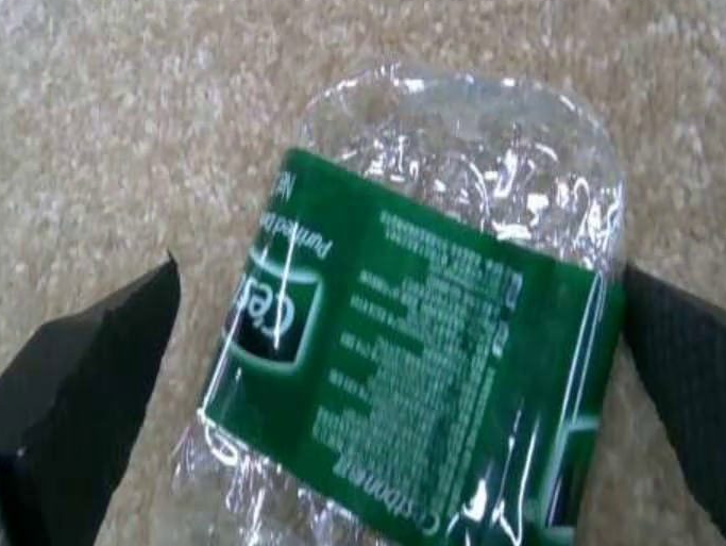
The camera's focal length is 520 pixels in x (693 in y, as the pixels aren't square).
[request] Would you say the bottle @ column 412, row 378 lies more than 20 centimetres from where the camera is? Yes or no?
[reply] no
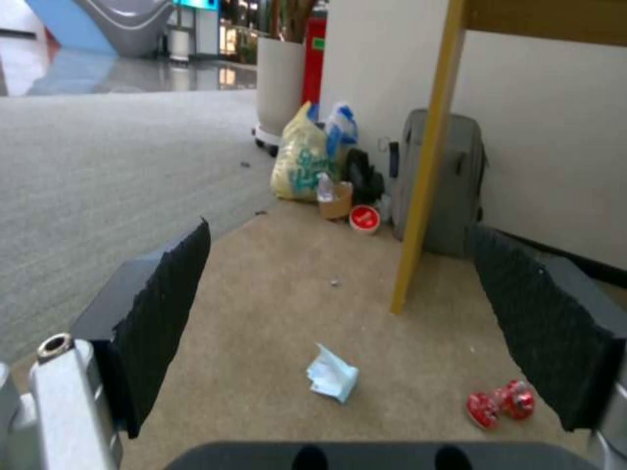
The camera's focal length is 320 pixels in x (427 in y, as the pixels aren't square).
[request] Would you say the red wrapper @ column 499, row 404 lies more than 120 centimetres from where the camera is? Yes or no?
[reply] no
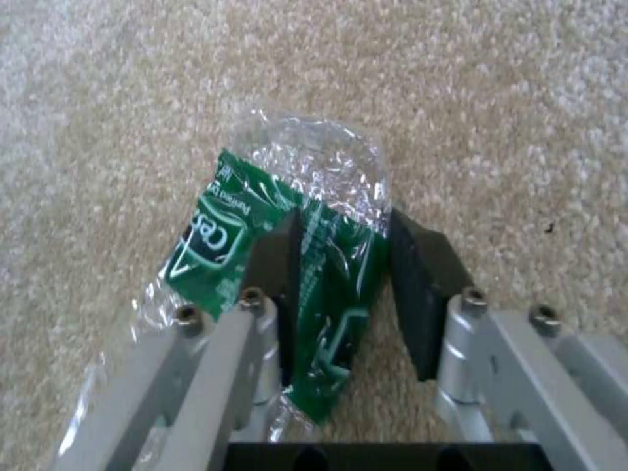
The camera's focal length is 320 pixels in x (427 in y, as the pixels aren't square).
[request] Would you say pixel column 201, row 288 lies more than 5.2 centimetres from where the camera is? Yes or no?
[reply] yes
